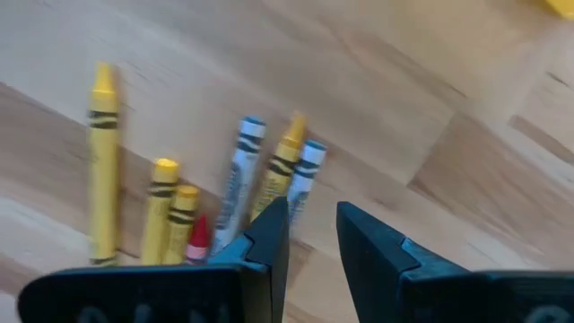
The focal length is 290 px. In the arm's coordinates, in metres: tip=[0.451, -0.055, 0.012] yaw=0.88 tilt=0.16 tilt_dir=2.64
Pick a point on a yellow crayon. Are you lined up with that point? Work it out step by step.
Yellow crayon: pixel (283, 160)
Where the gripper would land: (317, 197)
Offset right in the picture ≈ -0.015 m
Offset up in the picture ≈ 0.018 m
Picture right, in the arm's axes = (cos(yaw), sin(yaw)) = (cos(0.88), sin(0.88)) = (0.637, 0.771)
Picture up, in the arm's axes = (-sin(yaw), cos(yaw)) = (-0.771, 0.637)
Move = offset right · picture right + offset up · picture up = -0.015 · (0.637, 0.771) + 0.018 · (-0.771, 0.637) = (-0.023, 0.000) m
Goal = tip + move = (0.451, -0.055) + (-0.023, 0.000) = (0.428, -0.055) m
Length of the move = √((-0.023)² + 0.000²) = 0.023 m
Lined up (within 0.02 m)? 0.023 ≥ 0.02, so no
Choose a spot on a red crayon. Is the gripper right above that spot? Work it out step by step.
Red crayon: pixel (198, 245)
Where the gripper would land: (317, 197)
Offset right in the picture ≈ -0.050 m
Offset up in the picture ≈ -0.019 m
Picture right, in the arm's axes = (cos(yaw), sin(yaw)) = (cos(0.88), sin(0.88)) = (0.637, 0.771)
Picture up, in the arm's axes = (-sin(yaw), cos(yaw)) = (-0.771, 0.637)
Move = offset right · picture right + offset up · picture up = -0.050 · (0.637, 0.771) + (-0.019) · (-0.771, 0.637) = (-0.017, -0.051) m
Goal = tip + move = (0.451, -0.055) + (-0.017, -0.051) = (0.434, -0.106) m
Length of the move = √((-0.017)² + (-0.051)²) = 0.054 m
Lined up (within 0.02 m)? 0.054 ≥ 0.02, so no
